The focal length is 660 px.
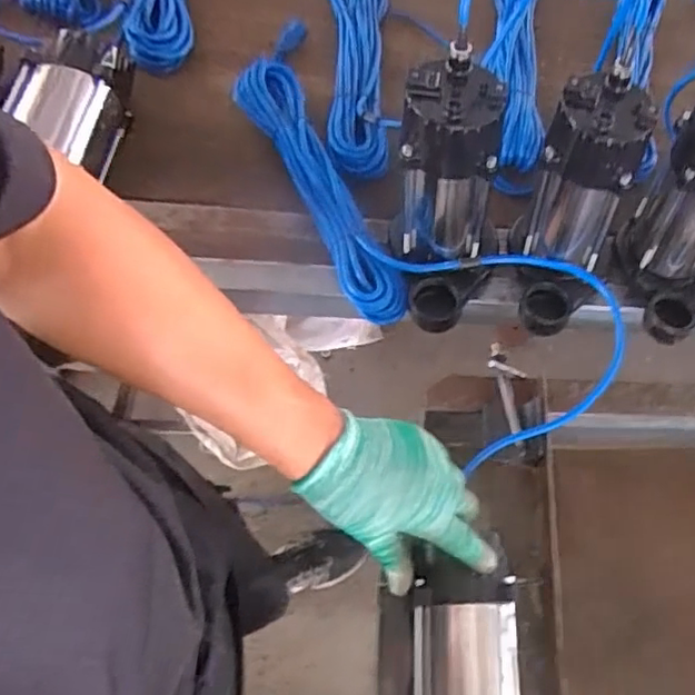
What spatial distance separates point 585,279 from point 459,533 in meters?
0.327

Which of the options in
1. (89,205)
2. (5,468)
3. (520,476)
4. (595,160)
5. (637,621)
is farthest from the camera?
(637,621)

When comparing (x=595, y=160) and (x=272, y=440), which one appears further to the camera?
(x=595, y=160)

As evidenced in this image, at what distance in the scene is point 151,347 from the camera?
0.439 metres

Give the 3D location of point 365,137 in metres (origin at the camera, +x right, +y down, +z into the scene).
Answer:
(0.029, -0.243, 0.779)

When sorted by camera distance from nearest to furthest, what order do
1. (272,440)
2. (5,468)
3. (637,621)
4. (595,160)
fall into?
(5,468), (272,440), (595,160), (637,621)

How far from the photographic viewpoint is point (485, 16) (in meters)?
0.976

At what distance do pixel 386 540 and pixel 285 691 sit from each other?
901 millimetres

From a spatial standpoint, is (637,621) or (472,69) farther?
(637,621)

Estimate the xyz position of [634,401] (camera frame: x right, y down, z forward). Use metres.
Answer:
(0.310, 0.059, 0.660)

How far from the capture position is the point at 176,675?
15.79 inches

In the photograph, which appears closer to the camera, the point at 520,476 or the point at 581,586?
the point at 520,476

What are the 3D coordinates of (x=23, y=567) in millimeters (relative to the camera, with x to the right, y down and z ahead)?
(-117, 84, 288)

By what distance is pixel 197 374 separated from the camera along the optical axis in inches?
17.88

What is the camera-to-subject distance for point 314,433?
0.489 m

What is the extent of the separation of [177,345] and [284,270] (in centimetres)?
34.4

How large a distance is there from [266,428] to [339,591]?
3.180 ft

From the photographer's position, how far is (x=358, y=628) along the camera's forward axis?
1276 millimetres

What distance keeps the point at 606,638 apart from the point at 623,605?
43mm

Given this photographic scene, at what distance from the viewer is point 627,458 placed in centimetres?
75.9

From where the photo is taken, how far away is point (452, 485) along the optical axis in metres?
0.510

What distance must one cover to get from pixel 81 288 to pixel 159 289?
0.132ft

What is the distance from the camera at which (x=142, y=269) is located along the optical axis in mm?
429
